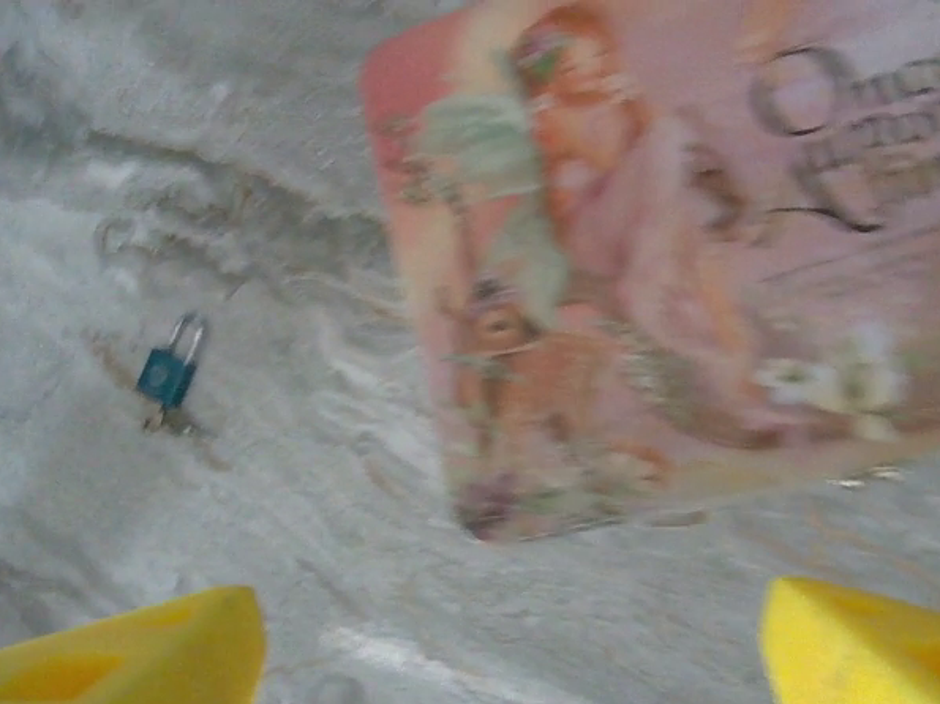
Input: The pink box at (631, 253) — left of the gripper or not?
Output: No.
Input: Depth reading at the pink box at (631, 253)?
Output: 18.8 cm.
Input: How big a vertical shift, in the end effector's frame, aims the gripper at the pink box at (631, 253)?
Output: 2.7 cm up.
